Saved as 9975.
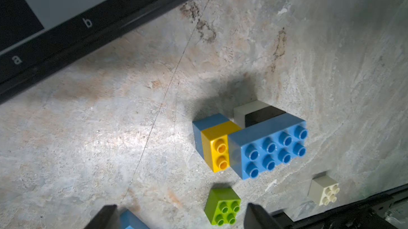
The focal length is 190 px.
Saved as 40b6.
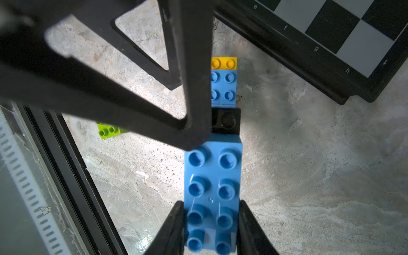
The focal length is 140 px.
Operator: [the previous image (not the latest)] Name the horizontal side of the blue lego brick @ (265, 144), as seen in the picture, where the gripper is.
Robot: left
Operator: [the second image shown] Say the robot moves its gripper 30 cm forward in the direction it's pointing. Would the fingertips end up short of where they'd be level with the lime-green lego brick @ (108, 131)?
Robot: No
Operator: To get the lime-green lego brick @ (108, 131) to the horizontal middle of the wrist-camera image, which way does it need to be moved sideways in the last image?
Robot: right
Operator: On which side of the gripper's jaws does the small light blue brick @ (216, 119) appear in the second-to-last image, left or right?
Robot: right
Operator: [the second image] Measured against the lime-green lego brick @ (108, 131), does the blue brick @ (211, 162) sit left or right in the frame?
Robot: right
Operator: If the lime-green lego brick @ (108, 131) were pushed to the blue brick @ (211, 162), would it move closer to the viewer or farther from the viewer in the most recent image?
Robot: closer
